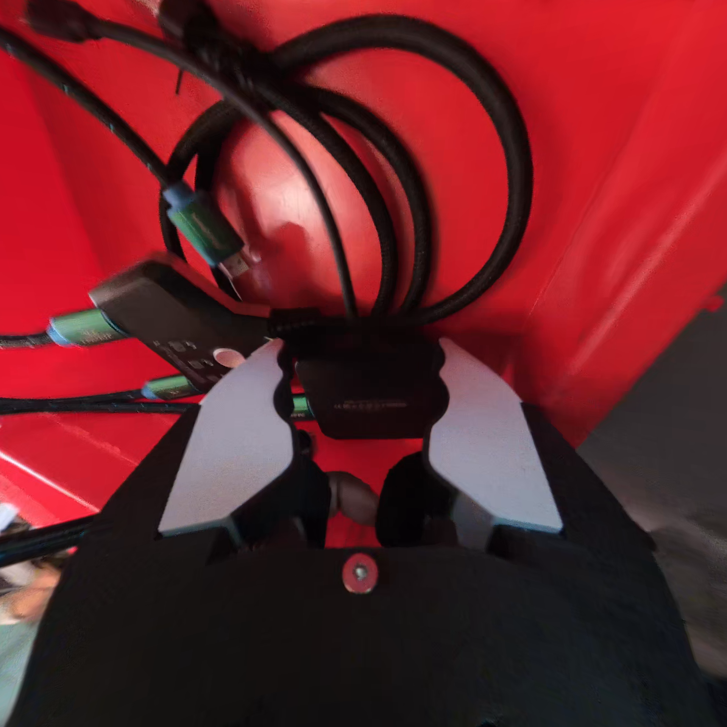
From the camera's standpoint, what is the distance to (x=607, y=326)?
0.073m

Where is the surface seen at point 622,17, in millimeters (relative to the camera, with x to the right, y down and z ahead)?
(64, -85, 75)

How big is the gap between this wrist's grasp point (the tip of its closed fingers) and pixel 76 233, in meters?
0.191

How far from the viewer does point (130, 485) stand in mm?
68

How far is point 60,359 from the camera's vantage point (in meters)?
0.191

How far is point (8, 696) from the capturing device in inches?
132.72

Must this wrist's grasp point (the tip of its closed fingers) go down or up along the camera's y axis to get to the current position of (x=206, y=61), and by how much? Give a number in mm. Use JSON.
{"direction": "up", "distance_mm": 85}

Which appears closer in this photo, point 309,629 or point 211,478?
point 309,629

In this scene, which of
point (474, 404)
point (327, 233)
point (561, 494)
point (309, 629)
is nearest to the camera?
point (309, 629)

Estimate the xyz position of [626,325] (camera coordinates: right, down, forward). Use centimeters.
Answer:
(6.1, -0.9, 7.1)

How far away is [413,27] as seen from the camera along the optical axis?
0.275 feet

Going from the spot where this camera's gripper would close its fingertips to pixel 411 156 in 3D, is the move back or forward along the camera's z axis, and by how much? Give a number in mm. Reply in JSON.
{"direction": "back", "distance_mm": 37}

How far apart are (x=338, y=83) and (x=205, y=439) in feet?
0.396

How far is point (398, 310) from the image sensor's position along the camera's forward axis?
0.432ft

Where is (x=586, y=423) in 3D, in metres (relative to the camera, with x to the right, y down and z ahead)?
(0.064, 0.017, 0.088)

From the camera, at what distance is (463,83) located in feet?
0.302

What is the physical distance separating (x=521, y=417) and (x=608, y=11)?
10.4cm

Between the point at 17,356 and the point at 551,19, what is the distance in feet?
0.910

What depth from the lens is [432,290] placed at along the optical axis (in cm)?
12.9

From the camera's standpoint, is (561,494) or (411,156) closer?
(561,494)

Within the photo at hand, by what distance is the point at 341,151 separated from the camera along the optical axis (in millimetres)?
104

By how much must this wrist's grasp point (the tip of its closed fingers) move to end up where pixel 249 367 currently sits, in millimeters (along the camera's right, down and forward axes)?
(-39, 11, -38)

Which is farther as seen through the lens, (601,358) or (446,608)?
(601,358)

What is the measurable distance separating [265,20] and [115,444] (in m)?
0.204

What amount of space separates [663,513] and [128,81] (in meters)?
0.314

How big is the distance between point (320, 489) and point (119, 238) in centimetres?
19.3

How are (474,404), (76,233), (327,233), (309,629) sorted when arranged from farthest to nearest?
1. (76,233)
2. (327,233)
3. (474,404)
4. (309,629)
